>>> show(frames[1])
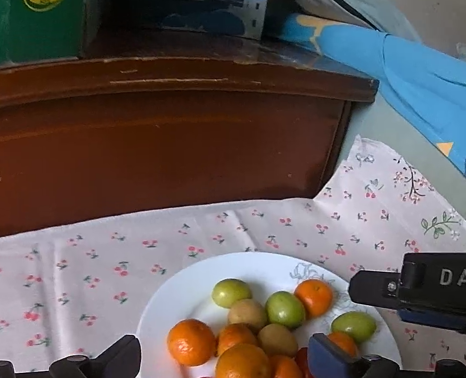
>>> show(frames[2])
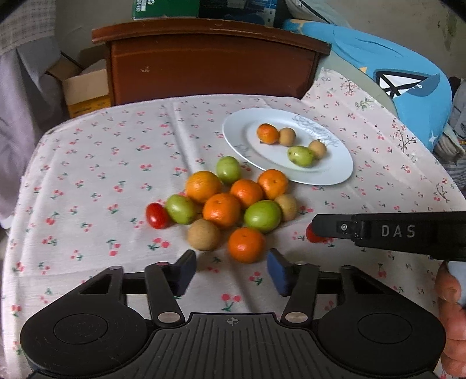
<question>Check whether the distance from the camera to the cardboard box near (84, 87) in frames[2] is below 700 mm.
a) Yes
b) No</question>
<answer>a) Yes</answer>
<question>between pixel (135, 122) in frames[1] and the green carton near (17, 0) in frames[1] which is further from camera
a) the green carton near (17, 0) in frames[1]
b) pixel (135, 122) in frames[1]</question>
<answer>b) pixel (135, 122) in frames[1]</answer>
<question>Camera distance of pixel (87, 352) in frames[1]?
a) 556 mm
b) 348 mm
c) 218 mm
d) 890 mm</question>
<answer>c) 218 mm</answer>
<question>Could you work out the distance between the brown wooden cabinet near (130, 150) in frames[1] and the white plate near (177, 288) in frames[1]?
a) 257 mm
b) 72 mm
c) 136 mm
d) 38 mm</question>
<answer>c) 136 mm</answer>
